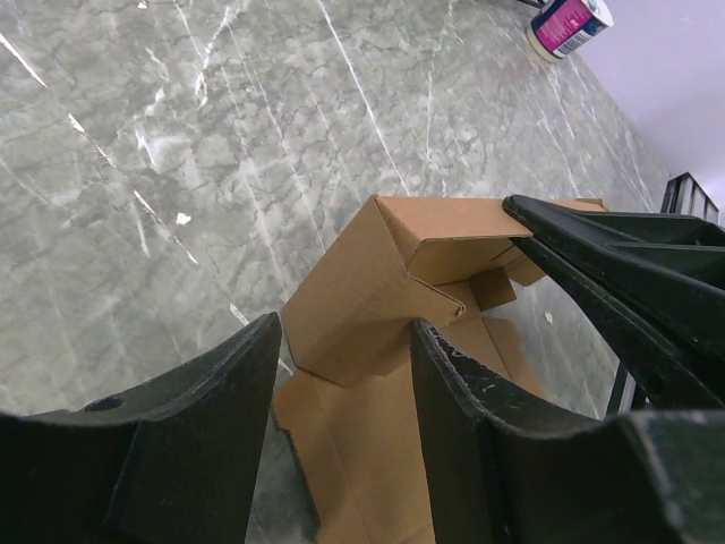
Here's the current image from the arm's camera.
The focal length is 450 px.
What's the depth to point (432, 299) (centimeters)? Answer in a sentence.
The z-distance from the camera to point (432, 299) is 15 cm.

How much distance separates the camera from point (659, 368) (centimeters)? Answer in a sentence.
The estimated depth of point (659, 368) from the camera is 14 cm.

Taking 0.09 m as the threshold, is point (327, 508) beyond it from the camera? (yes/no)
Yes

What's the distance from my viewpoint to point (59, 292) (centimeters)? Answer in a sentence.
Along the camera's viewing axis, point (59, 292) is 15 cm out.

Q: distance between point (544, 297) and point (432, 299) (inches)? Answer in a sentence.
The actual distance between point (544, 297) and point (432, 299) is close to 8 in.

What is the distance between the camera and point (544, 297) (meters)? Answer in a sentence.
The z-distance from the camera to point (544, 297) is 0.31 m.

